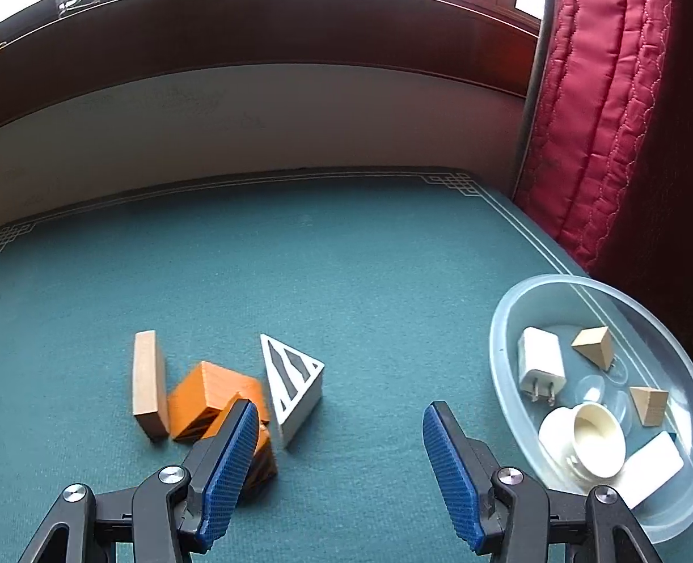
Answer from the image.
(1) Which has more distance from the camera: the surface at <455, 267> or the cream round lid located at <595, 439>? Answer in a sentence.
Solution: Between the cream round lid located at <595, 439> and the surface at <455, 267>, the object deeper in the scene is the surface at <455, 267>.
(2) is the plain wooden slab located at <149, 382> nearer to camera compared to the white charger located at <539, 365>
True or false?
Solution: true
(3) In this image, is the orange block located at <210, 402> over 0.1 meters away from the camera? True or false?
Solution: true
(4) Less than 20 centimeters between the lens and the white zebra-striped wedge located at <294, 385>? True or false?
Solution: true
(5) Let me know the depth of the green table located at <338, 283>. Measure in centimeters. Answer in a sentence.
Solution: The green table located at <338, 283> lies at roughly 27.8 centimeters from the camera.
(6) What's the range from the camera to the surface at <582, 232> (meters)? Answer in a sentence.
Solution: The surface at <582, 232> sits 0.338 meters from the camera.
